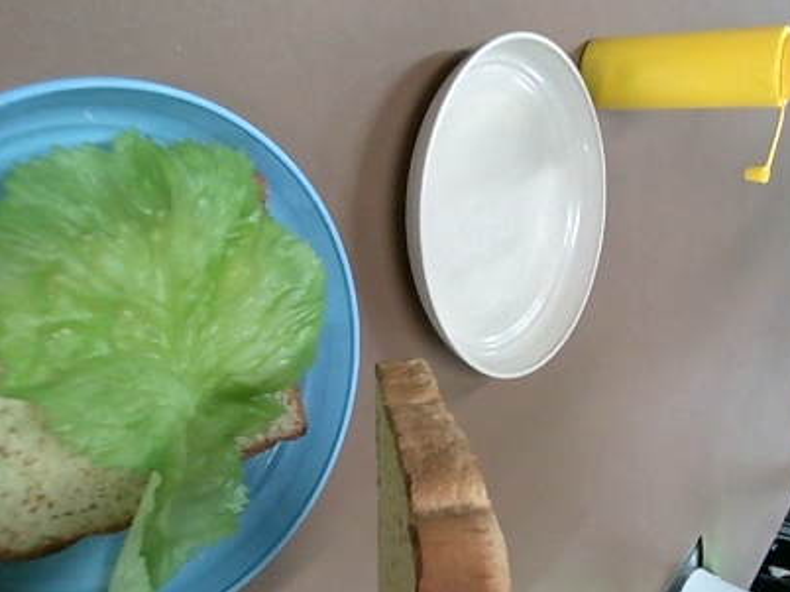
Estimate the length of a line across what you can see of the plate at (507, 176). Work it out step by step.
Actual size: about 19.8 cm
Opposite edges: (506, 36), (506, 376)
Size in the image = 376 - 36 = 340 px
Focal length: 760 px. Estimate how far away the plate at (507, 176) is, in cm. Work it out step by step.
Depth = focal length * actual size / size in the image = 760 * 19.8 / 340 = 44.3 cm
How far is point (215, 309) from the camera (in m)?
0.277
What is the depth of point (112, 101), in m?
0.258
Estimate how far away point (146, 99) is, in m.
0.264
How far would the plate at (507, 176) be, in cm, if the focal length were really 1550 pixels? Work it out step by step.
Depth = focal length * actual size / size in the image = 1550 * 19.8 / 340 = 90.3 cm
